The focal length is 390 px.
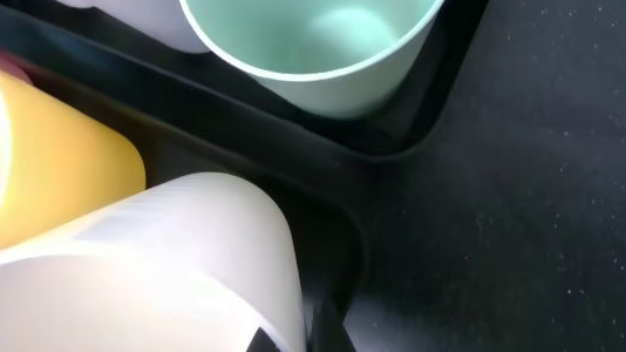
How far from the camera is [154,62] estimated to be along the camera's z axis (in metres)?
0.196

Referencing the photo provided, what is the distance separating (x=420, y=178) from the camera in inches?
6.70

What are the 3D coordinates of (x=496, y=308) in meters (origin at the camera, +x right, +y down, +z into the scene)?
(0.077, 0.055, 0.161)

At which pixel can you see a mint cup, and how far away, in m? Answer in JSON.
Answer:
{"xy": [315, 22], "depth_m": 0.177}

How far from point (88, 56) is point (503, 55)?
8.13 inches

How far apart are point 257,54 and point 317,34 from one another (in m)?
0.042

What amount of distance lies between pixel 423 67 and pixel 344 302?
0.362 ft

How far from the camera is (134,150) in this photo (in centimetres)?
18.3

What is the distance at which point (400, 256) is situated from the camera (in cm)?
16.8

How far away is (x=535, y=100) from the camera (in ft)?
0.549

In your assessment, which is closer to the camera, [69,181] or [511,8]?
[69,181]

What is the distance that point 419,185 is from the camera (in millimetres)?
170

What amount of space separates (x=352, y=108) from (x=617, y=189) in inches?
4.55

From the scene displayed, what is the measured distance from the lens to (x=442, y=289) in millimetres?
164

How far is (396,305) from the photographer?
0.166 meters

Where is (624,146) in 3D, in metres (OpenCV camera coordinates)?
(0.127, -0.012, 0.160)

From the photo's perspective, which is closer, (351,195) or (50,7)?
(351,195)
